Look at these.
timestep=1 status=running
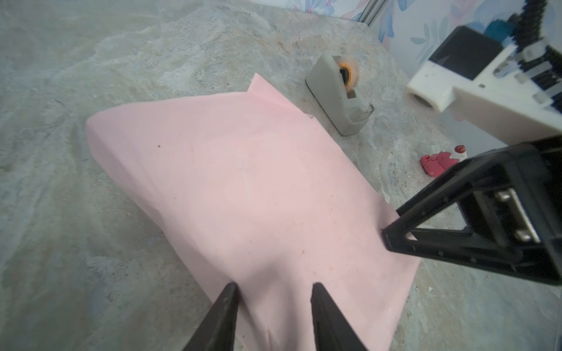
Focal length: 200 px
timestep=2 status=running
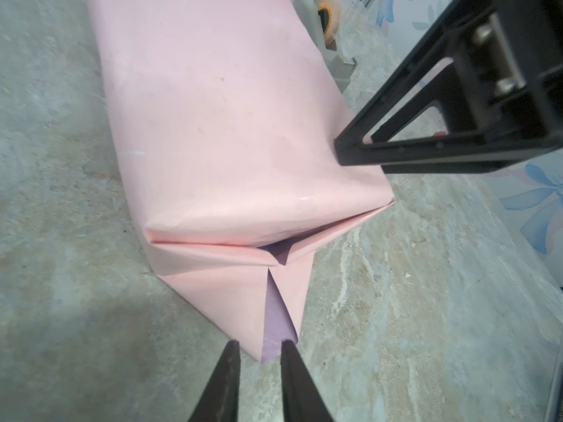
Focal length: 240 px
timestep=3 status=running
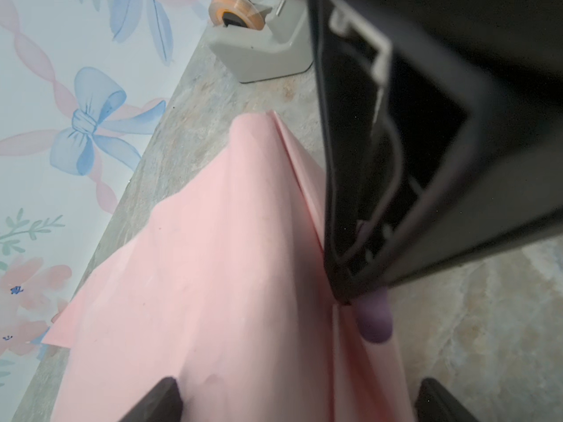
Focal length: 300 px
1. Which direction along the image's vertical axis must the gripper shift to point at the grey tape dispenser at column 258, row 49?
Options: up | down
up
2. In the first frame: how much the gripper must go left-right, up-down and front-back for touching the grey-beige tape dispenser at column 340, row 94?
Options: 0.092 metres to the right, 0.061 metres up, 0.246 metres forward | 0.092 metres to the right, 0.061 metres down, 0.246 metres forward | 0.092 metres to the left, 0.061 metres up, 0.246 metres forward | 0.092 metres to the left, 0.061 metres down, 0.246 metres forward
0.092 metres to the right, 0.061 metres up, 0.246 metres forward
